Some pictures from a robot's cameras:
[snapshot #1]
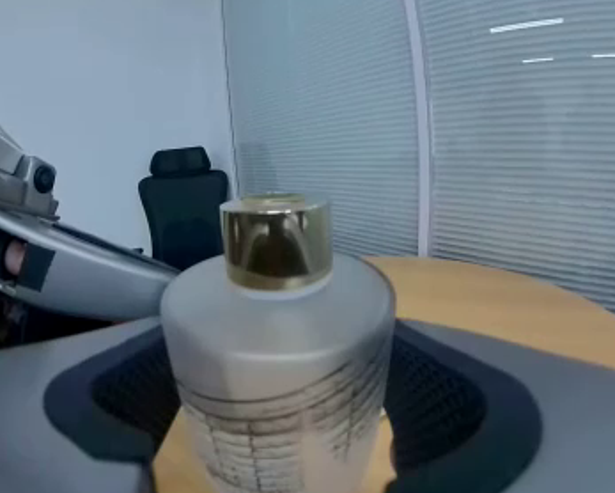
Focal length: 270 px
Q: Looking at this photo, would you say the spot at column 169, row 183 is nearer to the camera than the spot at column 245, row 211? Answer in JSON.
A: {"result": false}
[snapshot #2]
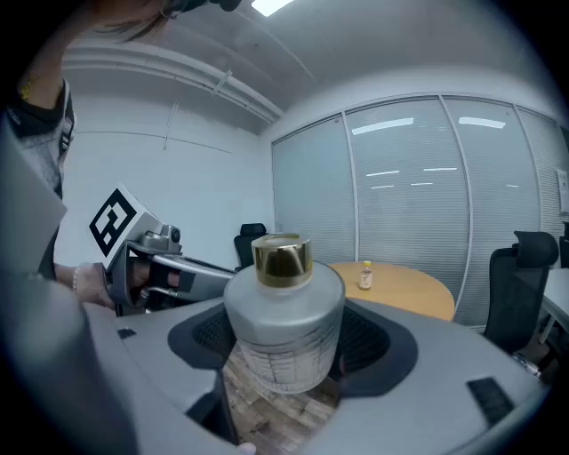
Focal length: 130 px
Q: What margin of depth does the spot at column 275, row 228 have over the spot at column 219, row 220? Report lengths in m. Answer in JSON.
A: {"result_m": 0.364}
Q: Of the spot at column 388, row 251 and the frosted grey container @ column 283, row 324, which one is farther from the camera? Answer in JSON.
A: {"result": "spot at column 388, row 251"}
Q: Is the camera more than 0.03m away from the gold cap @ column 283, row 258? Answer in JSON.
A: {"result": true}
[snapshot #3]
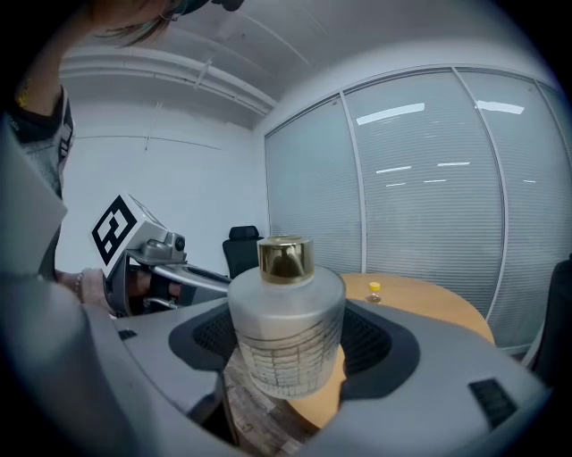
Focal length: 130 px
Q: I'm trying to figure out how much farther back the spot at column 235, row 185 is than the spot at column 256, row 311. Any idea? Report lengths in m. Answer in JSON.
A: {"result_m": 1.562}
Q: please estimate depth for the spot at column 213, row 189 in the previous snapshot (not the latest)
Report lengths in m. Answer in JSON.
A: {"result_m": 1.502}
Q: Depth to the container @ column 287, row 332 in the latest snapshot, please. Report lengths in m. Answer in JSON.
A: {"result_m": 0.050}
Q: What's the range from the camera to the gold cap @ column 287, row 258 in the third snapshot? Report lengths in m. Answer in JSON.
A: {"result_m": 0.063}
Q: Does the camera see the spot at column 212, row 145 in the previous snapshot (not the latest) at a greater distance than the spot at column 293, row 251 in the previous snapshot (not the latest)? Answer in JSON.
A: {"result": true}
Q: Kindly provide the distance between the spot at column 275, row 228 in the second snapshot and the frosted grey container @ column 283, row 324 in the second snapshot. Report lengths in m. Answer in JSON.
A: {"result_m": 1.875}
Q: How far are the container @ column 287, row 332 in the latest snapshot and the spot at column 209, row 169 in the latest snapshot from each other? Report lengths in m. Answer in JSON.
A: {"result_m": 1.807}
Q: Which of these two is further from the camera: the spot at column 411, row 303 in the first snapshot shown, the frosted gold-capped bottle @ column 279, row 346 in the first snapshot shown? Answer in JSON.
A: {"result": "spot at column 411, row 303 in the first snapshot shown"}
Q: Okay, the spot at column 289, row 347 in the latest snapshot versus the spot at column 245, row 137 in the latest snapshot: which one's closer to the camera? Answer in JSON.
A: {"result": "spot at column 289, row 347 in the latest snapshot"}
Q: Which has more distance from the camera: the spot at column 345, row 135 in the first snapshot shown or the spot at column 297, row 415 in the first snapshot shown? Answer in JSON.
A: {"result": "spot at column 345, row 135 in the first snapshot shown"}
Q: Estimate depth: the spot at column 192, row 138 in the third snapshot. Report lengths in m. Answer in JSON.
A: {"result_m": 1.217}
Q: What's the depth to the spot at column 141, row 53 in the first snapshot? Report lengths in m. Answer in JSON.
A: {"result_m": 1.115}
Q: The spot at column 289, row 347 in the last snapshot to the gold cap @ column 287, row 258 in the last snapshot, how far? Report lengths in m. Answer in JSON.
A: {"result_m": 0.044}
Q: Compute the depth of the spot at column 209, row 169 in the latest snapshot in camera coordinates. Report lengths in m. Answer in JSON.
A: {"result_m": 1.392}
